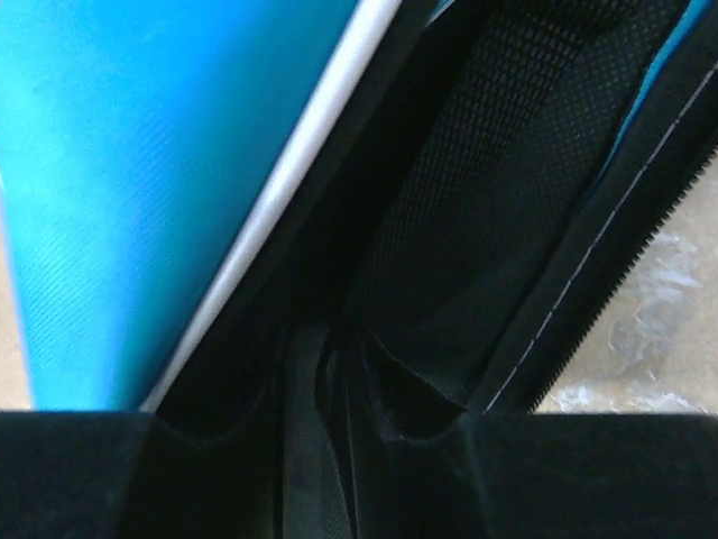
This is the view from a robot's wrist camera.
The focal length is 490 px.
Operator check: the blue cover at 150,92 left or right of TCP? left
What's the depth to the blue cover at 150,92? around 0.077 m
